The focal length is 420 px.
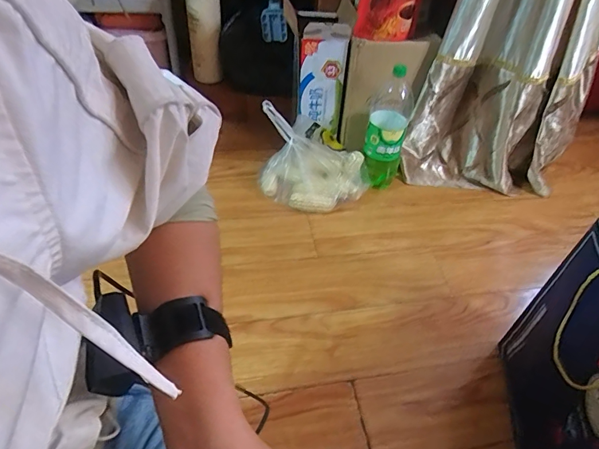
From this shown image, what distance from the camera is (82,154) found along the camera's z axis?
23.1cm

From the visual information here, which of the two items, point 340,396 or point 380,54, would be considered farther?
point 380,54

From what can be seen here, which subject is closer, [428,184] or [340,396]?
[340,396]

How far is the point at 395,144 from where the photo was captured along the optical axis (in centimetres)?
104.5

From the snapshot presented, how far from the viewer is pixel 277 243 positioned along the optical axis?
3.350ft

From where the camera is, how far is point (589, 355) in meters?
0.57

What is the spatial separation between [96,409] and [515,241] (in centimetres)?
102.1

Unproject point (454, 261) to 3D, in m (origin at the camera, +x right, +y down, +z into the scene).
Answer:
(0.375, 0.089, 1.004)

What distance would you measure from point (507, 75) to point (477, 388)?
72.7cm

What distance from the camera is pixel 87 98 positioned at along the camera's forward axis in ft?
0.79

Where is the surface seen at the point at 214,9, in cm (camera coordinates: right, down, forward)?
(-24.5, -62.1, 123.8)

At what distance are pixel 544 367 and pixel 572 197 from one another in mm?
741

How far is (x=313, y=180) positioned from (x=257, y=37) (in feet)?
1.53

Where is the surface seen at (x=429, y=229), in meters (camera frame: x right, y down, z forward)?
(0.332, 0.014, 1.065)

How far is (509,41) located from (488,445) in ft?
2.90

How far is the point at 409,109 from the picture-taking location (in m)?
1.01

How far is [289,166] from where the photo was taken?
110.9 cm

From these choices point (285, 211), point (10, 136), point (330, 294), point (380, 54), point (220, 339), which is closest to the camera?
point (10, 136)

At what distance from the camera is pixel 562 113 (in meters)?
1.01

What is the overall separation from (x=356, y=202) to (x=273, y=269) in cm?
32.0

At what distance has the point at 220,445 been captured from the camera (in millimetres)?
277

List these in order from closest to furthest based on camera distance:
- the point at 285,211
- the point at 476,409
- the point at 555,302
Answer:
1. the point at 555,302
2. the point at 476,409
3. the point at 285,211

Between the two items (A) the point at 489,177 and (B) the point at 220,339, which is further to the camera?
(A) the point at 489,177
